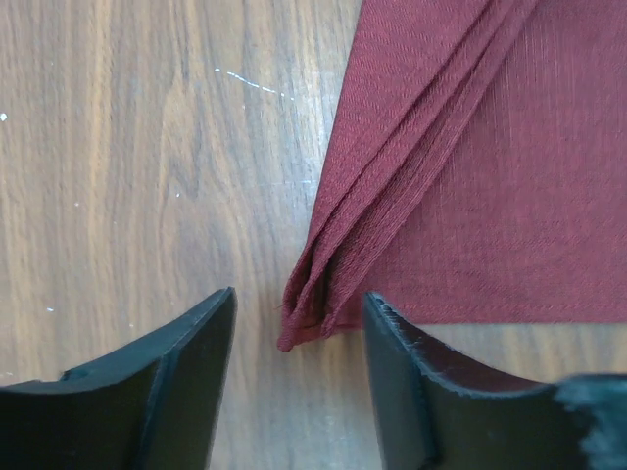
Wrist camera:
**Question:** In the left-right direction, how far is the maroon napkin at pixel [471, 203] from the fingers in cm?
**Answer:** Right by 7.6 centimetres

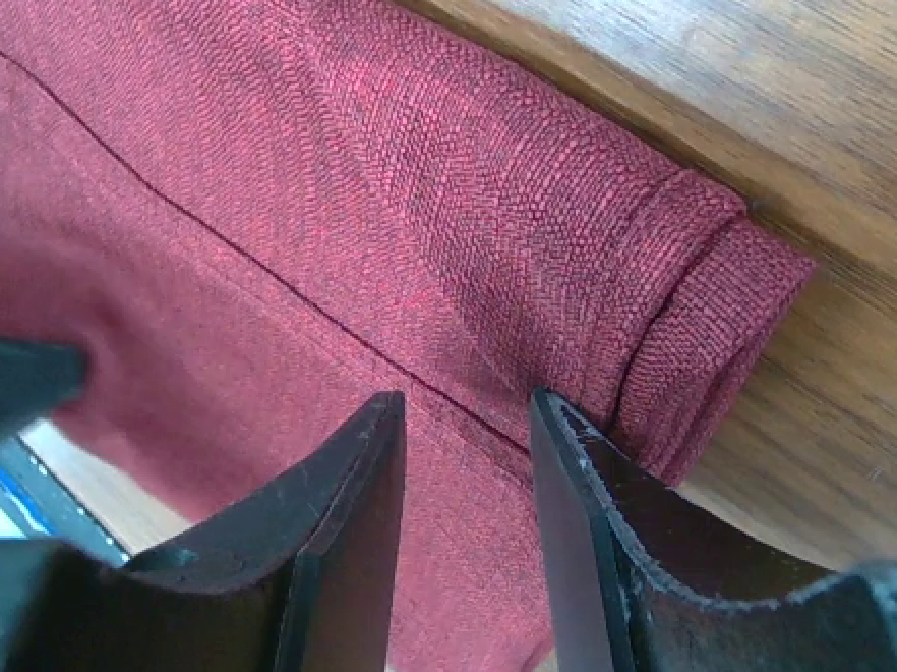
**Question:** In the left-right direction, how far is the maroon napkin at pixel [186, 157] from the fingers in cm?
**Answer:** Left by 6.4 centimetres

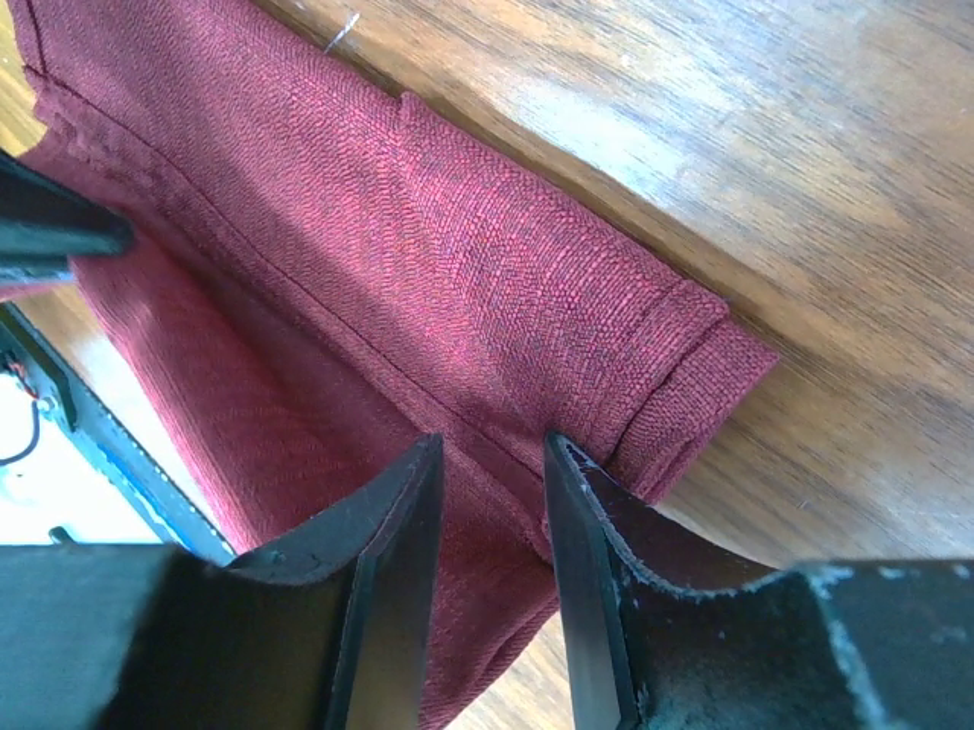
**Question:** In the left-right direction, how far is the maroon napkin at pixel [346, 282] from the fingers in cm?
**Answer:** Left by 4.0 centimetres

